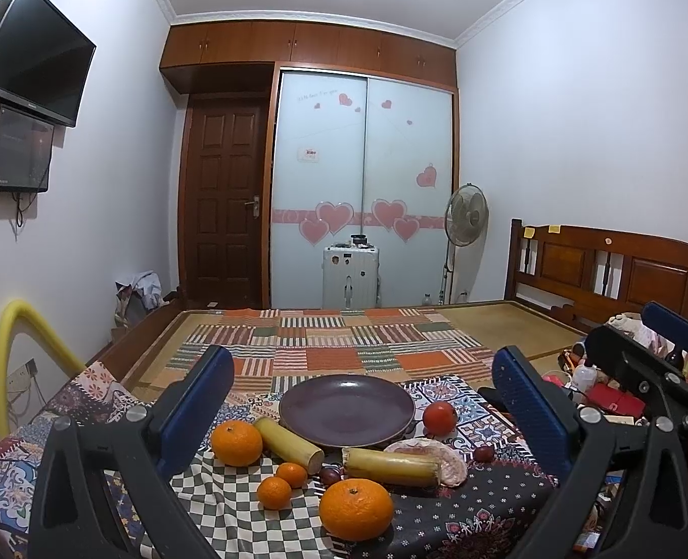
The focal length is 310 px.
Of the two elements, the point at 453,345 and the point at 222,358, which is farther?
the point at 453,345

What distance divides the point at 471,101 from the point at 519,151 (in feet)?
2.54

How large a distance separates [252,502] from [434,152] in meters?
2.56

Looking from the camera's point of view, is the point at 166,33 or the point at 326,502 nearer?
the point at 326,502

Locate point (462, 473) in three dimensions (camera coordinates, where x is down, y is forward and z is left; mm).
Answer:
(225, 285, -130)

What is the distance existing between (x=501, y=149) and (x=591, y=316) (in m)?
1.26

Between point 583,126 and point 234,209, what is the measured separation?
274.3 cm

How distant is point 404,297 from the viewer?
2.49 m

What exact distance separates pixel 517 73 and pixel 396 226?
1.48 m

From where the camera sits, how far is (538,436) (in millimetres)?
74

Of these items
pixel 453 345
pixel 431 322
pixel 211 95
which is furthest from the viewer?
pixel 211 95

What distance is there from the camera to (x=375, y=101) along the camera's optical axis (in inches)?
85.41

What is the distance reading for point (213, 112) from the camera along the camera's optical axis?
248.3 cm

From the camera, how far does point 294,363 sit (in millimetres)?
996

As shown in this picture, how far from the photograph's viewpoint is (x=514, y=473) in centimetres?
27.9

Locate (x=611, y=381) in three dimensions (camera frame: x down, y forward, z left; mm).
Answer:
(341, 663, -823)

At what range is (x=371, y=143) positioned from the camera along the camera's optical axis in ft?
7.33

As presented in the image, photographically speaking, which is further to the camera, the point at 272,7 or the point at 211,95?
the point at 211,95

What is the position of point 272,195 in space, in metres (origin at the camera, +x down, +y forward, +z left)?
(-0.616, 2.206, 0.538)

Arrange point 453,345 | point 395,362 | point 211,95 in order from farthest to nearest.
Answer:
point 211,95
point 453,345
point 395,362

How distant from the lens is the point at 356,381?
0.50 meters

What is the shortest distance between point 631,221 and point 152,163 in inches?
123.98

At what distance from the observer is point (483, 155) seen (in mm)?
2013
